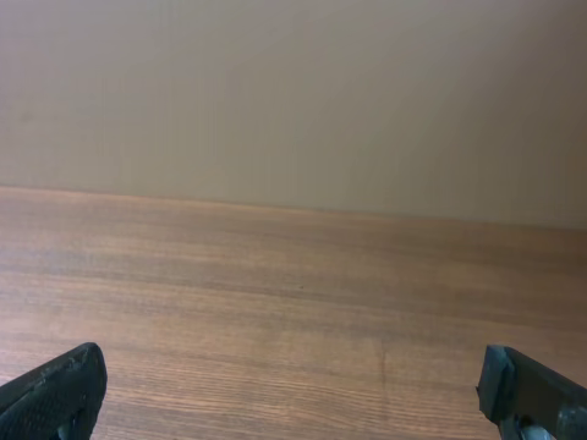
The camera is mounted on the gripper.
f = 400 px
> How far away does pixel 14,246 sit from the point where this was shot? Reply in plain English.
Approximately 0.489m.
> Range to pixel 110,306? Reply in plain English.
Depth: 0.396m.
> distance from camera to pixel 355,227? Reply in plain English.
It's 0.576m away.
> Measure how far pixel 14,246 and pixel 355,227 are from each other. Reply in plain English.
Roughly 0.442m.
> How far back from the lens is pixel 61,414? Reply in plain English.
Somewhere near 0.079m.
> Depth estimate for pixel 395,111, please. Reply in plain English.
Maybe 0.561m.
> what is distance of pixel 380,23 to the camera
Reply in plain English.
It's roughly 0.514m from the lens.
